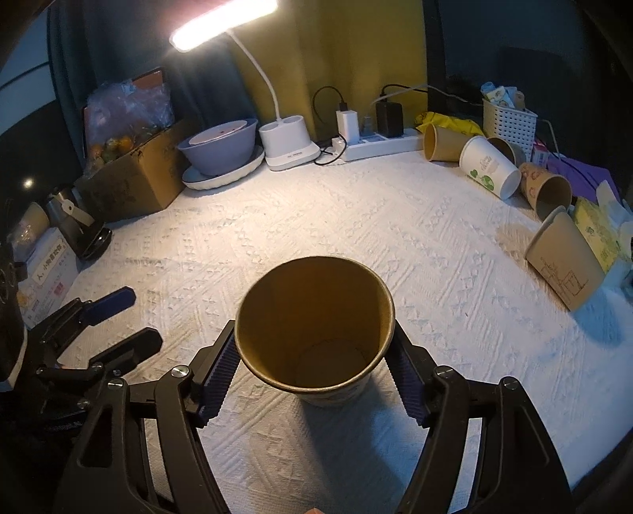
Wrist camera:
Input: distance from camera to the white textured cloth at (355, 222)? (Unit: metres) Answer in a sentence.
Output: It's roughly 0.279 m from the lens.
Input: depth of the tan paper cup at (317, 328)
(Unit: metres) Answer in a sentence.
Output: The tan paper cup at (317, 328) sits about 0.156 m away.
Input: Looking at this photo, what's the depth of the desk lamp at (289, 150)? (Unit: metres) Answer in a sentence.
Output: It's 0.441 m away.
